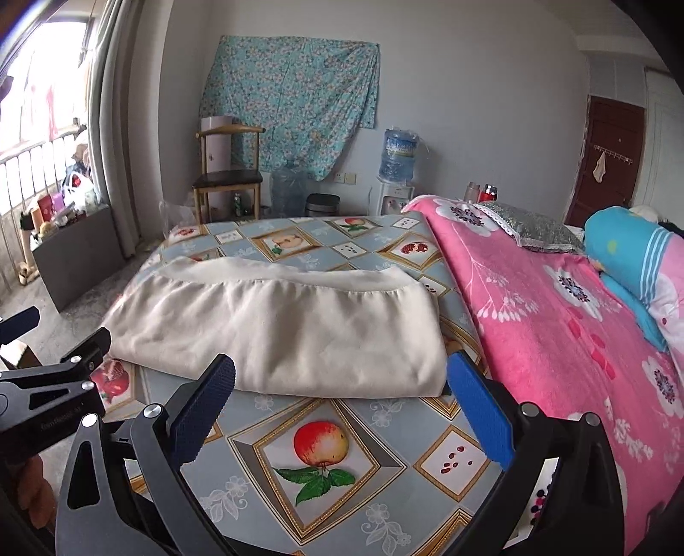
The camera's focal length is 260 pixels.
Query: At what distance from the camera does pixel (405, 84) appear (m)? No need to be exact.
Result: 1.53 metres
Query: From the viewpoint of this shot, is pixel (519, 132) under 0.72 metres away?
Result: no
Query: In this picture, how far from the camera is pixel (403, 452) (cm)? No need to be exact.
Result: 23 centimetres
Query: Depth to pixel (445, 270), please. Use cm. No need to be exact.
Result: 50 centimetres
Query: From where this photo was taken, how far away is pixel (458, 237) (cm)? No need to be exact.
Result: 62 centimetres
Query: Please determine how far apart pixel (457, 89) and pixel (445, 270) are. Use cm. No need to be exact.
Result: 197 centimetres
